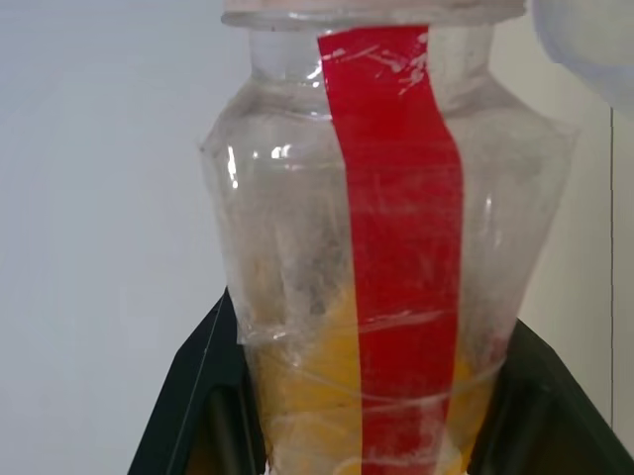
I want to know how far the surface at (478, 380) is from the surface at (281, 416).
Approximately 0.034 metres
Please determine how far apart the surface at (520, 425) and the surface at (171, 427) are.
Approximately 0.056 metres
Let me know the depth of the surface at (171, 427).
Approximately 0.056 metres
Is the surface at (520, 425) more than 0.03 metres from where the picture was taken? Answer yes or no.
Yes
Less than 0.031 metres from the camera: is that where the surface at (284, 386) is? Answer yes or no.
No
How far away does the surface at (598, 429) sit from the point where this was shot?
Approximately 0.058 metres
